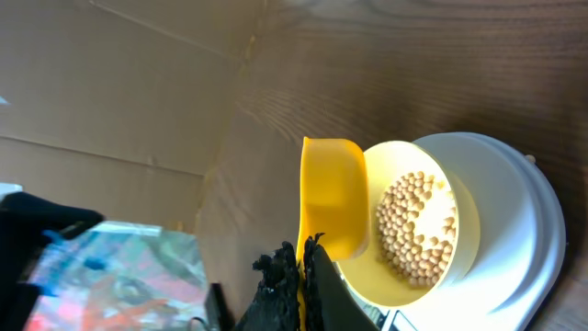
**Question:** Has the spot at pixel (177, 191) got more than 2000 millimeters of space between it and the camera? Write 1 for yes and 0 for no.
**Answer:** 0

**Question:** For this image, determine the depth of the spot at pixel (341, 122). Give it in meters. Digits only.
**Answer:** 0.430

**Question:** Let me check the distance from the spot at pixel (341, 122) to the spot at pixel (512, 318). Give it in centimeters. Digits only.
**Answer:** 29.6

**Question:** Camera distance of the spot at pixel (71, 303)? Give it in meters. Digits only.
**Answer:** 0.942

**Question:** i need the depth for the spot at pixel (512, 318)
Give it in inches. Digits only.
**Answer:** 7.4

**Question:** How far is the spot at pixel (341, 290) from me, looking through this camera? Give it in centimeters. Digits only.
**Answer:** 6.9

